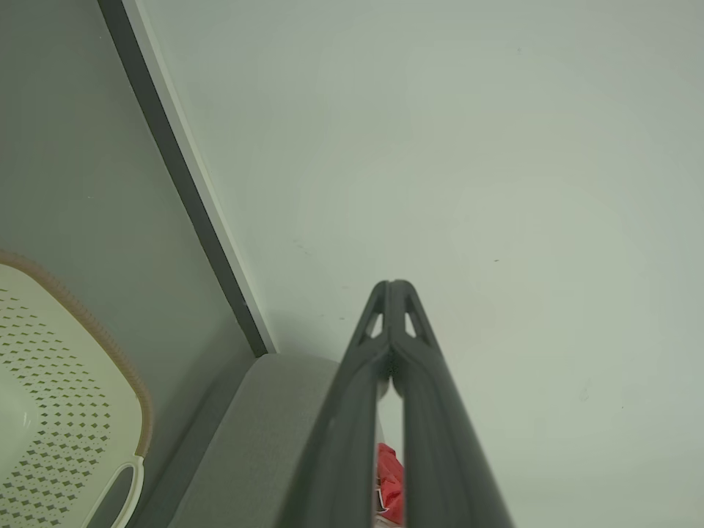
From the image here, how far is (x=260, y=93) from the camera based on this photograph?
570 millimetres

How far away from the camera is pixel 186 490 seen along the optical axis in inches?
22.38

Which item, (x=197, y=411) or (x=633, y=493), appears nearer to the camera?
(x=197, y=411)

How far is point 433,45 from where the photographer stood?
0.504m

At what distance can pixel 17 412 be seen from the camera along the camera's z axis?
0.422 m

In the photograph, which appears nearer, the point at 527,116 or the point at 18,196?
the point at 18,196

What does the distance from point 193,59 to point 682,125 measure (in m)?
0.746

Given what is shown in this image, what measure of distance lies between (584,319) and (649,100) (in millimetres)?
400

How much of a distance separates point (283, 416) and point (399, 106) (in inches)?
22.55

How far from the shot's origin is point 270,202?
66.4cm

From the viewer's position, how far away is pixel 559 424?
0.806 metres

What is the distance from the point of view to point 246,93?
57.3 centimetres

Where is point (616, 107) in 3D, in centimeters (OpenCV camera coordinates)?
(40.4, -24.2, 50.3)

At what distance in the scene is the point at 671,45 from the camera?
17.63 inches

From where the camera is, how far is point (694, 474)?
2.630 ft

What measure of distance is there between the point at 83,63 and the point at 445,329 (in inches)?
30.28

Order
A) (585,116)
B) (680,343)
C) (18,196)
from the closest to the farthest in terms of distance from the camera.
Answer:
(18,196), (585,116), (680,343)

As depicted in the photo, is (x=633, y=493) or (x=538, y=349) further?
(x=633, y=493)

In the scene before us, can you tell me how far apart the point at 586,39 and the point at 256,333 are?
2.686 ft

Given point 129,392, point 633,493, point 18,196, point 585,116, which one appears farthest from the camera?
point 633,493

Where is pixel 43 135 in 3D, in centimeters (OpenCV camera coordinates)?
(-39.5, -16.5, 48.3)

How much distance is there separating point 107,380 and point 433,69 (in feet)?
1.896

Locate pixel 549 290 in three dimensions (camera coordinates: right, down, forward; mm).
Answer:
(395, 51, 668)
